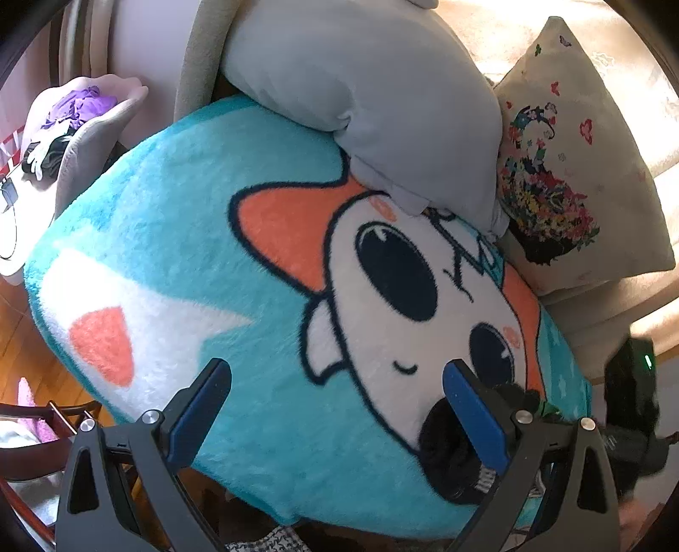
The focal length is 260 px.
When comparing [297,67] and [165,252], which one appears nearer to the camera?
[165,252]

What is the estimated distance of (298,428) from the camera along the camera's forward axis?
0.152 metres

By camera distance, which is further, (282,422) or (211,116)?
(211,116)

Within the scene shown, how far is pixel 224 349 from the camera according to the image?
0.494 ft

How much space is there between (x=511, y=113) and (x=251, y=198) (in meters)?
0.301

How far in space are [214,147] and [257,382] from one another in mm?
204

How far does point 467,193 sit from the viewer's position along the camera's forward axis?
0.271 metres

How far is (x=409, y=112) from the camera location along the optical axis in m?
0.198

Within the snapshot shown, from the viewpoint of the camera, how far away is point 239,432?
135 mm

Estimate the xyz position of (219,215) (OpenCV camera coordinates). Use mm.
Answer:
(-89, -52, 178)

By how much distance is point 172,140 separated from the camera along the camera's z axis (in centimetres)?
17.9

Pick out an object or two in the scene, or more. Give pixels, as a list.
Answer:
- small white label (486, 482)

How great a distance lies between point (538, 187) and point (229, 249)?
0.334 meters

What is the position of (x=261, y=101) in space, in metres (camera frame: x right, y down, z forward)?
(-0.089, -0.213, 0.239)

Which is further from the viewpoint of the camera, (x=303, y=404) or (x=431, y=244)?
(x=431, y=244)

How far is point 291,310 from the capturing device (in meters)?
0.180

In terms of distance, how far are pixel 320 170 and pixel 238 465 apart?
26.4 cm

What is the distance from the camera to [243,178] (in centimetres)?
20.0
